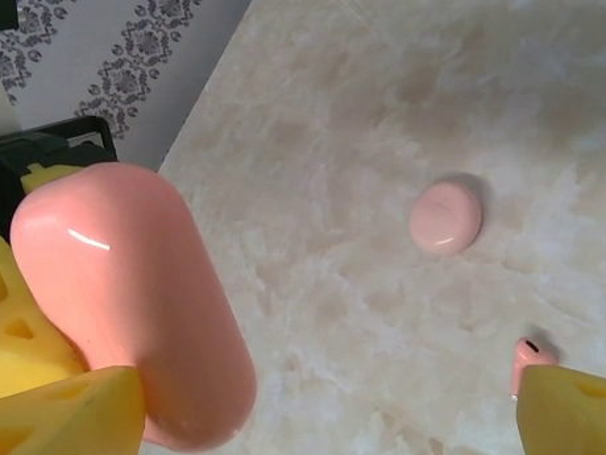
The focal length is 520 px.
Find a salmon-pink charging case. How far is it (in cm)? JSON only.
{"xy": [112, 259], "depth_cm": 8.8}
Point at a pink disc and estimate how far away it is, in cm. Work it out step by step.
Location: (447, 219)
Endpoints: (445, 182), (445, 255)
Size in pixels = 255 - 182 = 73 px
Real size ≈ 4.7 cm
Distance from the camera = focal length · real size / size in pixels = 520 · 4.7 / 73 = 33.5 cm
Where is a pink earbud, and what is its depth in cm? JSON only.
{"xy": [531, 354], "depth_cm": 26.8}
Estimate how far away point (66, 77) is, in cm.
64.1
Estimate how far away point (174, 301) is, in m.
0.092
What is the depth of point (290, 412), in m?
0.371
